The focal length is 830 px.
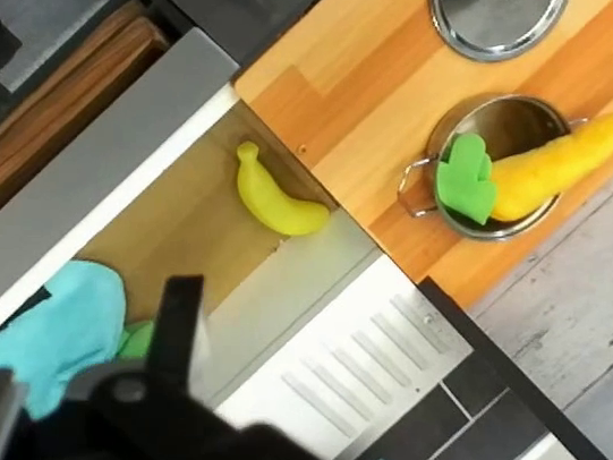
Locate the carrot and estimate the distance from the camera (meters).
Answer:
(552, 170), 0.560 meters

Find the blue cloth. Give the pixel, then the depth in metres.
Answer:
(69, 316), 0.614 metres

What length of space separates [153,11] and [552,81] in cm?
41.2

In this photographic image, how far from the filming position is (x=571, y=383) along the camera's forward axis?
0.525m

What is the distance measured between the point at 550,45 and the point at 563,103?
0.045 m

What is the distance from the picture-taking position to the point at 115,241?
63.5cm

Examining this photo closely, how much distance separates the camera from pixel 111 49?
751 mm

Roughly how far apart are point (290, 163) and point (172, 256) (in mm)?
130

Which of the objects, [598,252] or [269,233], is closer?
[598,252]

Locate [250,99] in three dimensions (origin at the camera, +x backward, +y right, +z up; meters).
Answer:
(-0.503, -0.034, 0.080)

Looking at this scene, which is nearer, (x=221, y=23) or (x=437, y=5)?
(x=437, y=5)

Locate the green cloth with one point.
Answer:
[133, 339]

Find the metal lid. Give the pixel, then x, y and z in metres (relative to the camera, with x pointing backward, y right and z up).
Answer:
(475, 11), at (-0.526, 0.107, 0.139)

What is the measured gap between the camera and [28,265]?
523 millimetres

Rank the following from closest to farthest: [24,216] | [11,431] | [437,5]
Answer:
[11,431] < [437,5] < [24,216]

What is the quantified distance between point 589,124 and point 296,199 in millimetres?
219

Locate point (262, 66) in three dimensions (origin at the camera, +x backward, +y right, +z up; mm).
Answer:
(-497, -27, 99)

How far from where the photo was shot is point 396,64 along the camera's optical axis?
1.724ft

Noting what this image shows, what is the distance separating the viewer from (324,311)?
59.5cm

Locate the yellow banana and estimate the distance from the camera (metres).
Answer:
(273, 199), 0.632 metres

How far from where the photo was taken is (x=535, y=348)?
562mm

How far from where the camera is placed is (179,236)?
647 mm

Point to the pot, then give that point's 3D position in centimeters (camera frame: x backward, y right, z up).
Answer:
(511, 125), at (-57.1, 14.1, 7.2)
